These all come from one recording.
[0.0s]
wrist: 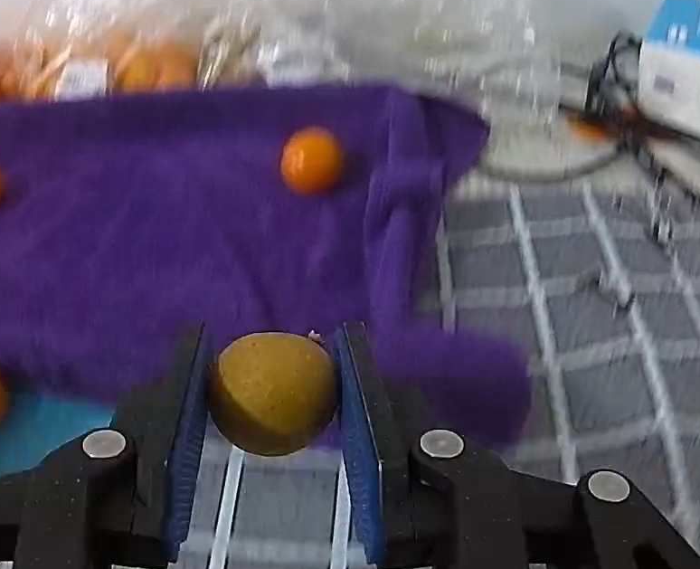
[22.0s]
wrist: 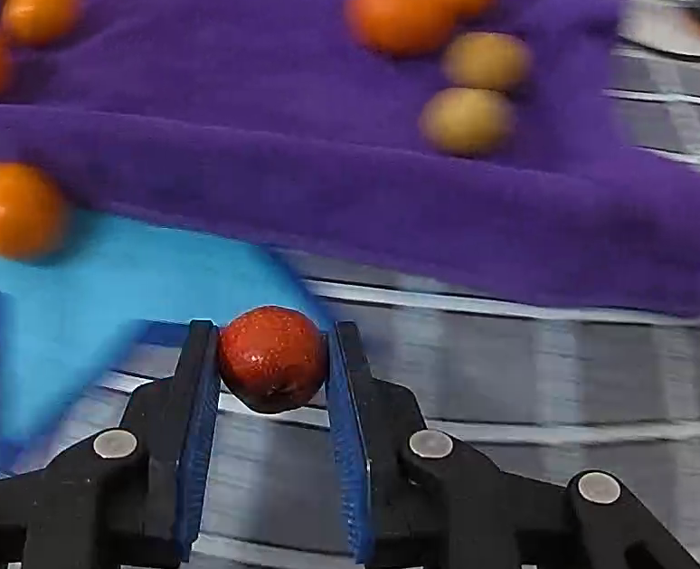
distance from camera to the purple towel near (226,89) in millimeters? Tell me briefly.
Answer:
203 mm.
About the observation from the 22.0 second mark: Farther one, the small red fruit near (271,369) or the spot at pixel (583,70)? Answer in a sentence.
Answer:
That's the spot at pixel (583,70).
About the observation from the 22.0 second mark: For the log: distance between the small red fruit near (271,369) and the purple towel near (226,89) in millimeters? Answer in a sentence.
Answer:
My estimate is 135 mm.
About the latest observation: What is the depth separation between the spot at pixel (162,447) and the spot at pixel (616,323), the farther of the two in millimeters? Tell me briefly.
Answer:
By about 79 mm.
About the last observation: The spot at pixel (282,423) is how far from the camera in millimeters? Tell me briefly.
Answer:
About 140 mm.
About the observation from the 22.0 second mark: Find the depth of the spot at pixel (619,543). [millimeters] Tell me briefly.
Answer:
Estimated at 64 mm.
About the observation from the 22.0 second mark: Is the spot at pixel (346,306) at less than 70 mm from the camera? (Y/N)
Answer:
N.
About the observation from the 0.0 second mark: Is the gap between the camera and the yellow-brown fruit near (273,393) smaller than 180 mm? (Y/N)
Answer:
Y.
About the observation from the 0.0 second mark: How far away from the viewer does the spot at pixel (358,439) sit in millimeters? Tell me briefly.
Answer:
Around 89 mm.
